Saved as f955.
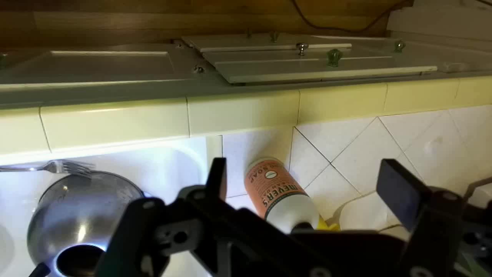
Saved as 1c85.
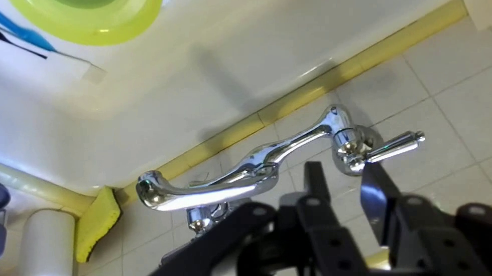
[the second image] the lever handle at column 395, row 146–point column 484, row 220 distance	28 cm.
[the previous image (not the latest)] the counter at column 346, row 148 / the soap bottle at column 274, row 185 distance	18 cm.
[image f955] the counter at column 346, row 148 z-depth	47 cm.
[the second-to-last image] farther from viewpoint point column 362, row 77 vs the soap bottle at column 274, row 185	Point column 362, row 77.
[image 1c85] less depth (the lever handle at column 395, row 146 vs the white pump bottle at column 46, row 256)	The lever handle.
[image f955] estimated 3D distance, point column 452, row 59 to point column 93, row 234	73 cm.
